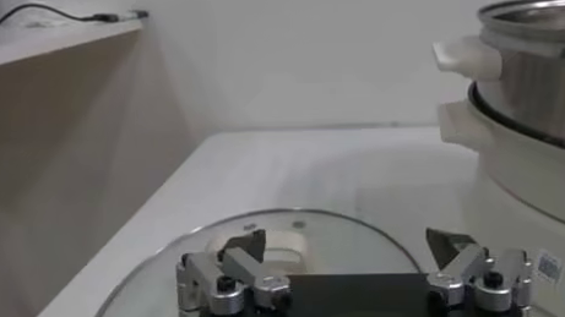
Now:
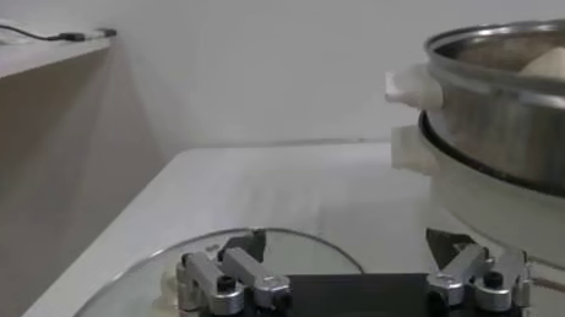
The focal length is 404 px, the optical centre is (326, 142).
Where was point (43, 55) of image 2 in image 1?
[77, 35]
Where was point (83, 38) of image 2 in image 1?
[117, 19]
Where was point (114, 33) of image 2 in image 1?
[146, 15]
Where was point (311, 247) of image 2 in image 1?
[350, 228]
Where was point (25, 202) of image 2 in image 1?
[59, 184]
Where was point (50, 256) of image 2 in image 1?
[84, 238]
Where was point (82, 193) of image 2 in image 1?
[114, 176]
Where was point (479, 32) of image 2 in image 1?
[536, 4]
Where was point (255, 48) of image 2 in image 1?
[287, 28]
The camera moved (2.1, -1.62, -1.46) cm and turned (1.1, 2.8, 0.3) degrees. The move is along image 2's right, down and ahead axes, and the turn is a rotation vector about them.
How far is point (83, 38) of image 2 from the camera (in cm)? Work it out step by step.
Match in image 1: (117, 19)
Lens distortion: small
Corrected for the turn = (117, 19) rotated by (-1.1, -2.8, -0.3) degrees = (92, 25)
Shift in y = 25 - 38 = -13 px
Pixels from centre = 25 - 142 = -117 px
Depth = (focal length * move down - pixels from centre * move ahead) / shift = (404 * (-1.62) - (-117) * (-1.46)) / (-13) = (-654.48 - 170.82) / (-13) = -825.3 / (-13) = 63.5 cm
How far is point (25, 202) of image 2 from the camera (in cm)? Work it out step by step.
Match in image 1: (59, 184)
Lens distortion: small
Corrected for the turn = (59, 184) rotated by (-1.1, -2.8, -0.3) degrees = (29, 195)
Shift in y = 195 - 202 = -7 px, too small to triangulate
Estimated depth: about 80.7 cm
